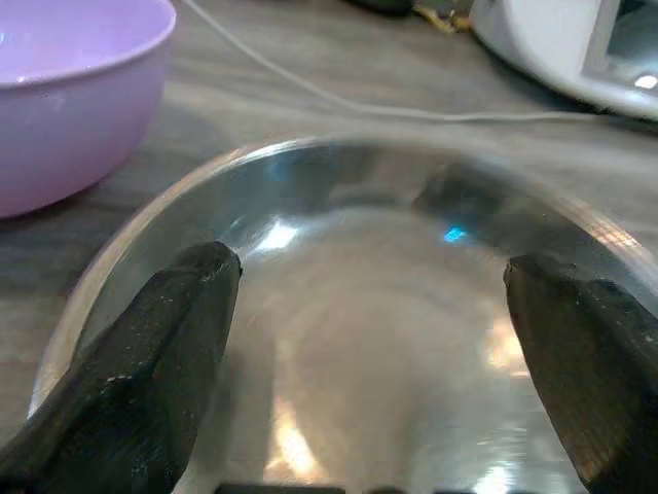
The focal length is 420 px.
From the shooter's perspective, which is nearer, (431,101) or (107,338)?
(107,338)

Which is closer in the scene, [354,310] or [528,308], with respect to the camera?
[528,308]

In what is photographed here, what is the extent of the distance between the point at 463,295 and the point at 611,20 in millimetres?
292

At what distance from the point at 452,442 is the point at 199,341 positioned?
0.263 ft

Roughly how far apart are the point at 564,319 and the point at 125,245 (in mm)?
97

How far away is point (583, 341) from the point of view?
0.235 feet

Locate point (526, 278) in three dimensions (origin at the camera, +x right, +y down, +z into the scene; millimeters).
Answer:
(45, 8, 94)

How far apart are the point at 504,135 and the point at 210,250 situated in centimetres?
23.5

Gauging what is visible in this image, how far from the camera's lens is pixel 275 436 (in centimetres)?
10.7

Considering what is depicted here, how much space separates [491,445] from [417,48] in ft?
1.100

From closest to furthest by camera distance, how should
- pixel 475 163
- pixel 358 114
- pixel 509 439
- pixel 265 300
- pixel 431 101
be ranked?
pixel 509 439 < pixel 265 300 < pixel 475 163 < pixel 358 114 < pixel 431 101

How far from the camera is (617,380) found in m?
0.064

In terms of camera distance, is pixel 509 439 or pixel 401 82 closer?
pixel 509 439

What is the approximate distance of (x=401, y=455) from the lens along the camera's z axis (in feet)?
0.362

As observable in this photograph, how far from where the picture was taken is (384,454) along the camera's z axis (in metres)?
0.110

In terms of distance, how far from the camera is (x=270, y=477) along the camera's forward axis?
98 mm

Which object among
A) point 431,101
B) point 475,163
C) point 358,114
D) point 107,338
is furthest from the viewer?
point 431,101

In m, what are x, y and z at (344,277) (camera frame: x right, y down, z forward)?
(0.006, 0.013, 0.148)

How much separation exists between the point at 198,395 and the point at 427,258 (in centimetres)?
10.5

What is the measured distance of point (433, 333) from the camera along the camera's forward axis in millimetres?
139

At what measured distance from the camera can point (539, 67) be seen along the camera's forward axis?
1.065 feet

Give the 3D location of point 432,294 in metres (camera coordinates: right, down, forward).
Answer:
(0.037, 0.019, 0.151)

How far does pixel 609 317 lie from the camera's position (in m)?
0.069
